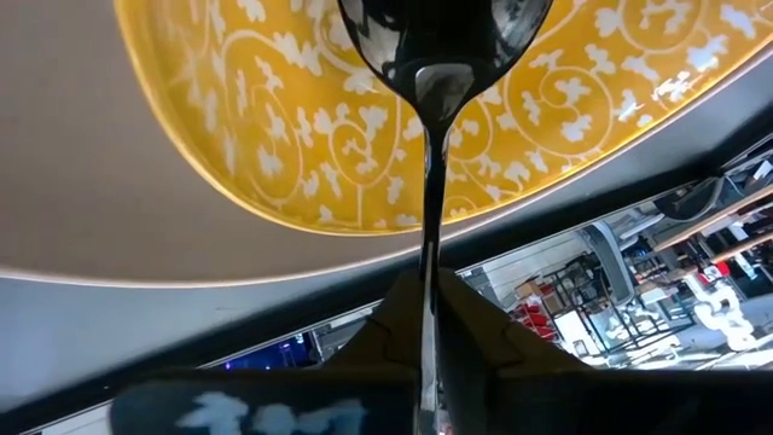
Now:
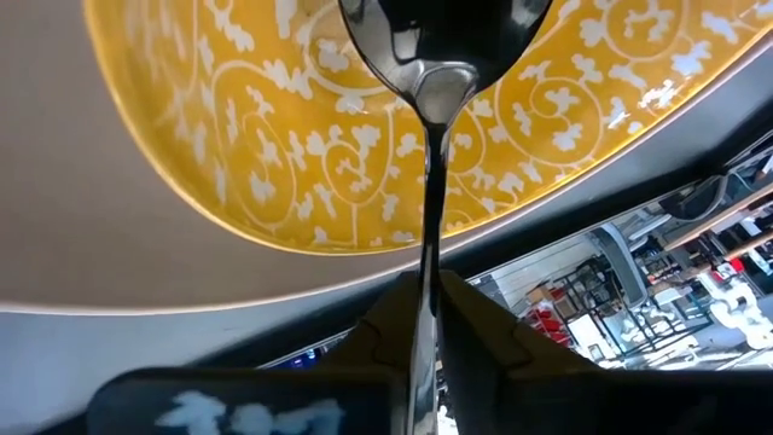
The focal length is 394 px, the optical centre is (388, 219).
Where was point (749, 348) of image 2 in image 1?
[729, 349]
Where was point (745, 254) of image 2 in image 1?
[732, 258]
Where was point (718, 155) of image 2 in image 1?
[716, 156]
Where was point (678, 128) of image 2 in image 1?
[679, 128]
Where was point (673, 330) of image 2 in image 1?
[656, 329]
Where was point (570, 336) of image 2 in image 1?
[556, 331]
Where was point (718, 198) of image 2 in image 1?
[712, 200]
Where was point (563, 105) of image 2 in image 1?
[573, 95]
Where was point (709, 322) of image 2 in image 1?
[692, 322]
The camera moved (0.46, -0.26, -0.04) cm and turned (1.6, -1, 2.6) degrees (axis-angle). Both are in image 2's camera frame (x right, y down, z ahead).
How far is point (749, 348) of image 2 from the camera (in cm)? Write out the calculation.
Match in image 1: (729, 349)
Lens distortion: small
Without the rotation = (729, 349) rotated by (-1.6, 1, -2.6) degrees = (750, 347)
Shift in x = 750 - 749 = 1 px, too small to triangulate
Depth ≈ 256.3 cm
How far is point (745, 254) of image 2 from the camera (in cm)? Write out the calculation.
Match in image 1: (732, 258)
Lens distortion: small
Without the rotation = (732, 258) rotated by (-1.6, 1, -2.6) degrees = (747, 254)
Shift in x = 747 - 745 = 2 px, too small to triangulate
Depth ≈ 258.6 cm
